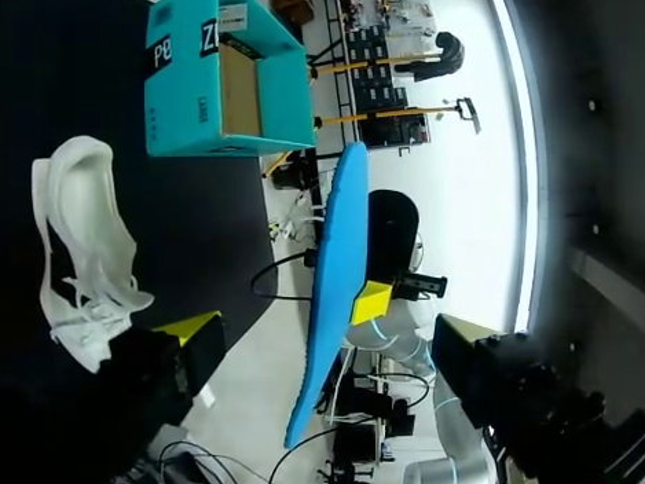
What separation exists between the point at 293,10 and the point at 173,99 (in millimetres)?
3040

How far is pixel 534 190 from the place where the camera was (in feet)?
7.781

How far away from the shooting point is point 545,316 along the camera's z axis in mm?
2697

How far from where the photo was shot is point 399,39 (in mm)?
2487

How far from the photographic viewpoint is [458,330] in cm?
8.5

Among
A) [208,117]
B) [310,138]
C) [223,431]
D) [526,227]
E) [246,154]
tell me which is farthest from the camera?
[526,227]

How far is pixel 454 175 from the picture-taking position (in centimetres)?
283.8

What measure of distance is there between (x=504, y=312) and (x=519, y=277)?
497 millimetres

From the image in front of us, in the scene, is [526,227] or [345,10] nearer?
[345,10]

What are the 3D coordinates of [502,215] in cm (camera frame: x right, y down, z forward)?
(203.0, -26.3, 280.8)

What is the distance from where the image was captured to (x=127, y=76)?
0.316 m

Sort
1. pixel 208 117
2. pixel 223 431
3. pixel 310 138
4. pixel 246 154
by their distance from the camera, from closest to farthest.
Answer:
1. pixel 208 117
2. pixel 246 154
3. pixel 310 138
4. pixel 223 431

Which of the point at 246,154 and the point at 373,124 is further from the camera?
the point at 373,124

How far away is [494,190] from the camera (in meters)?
2.767

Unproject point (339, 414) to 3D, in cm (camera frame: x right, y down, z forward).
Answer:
(22.0, 244.2, 355.9)

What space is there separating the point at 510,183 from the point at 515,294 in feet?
4.498

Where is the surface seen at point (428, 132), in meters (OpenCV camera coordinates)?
(1.051, -1.066, 2.583)

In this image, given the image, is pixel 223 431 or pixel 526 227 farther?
pixel 526 227

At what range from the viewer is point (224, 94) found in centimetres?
56.1

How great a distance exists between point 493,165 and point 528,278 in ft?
4.334

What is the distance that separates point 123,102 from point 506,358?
49.6 cm

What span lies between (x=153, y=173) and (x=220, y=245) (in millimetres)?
220

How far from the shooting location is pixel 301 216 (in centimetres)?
307.3
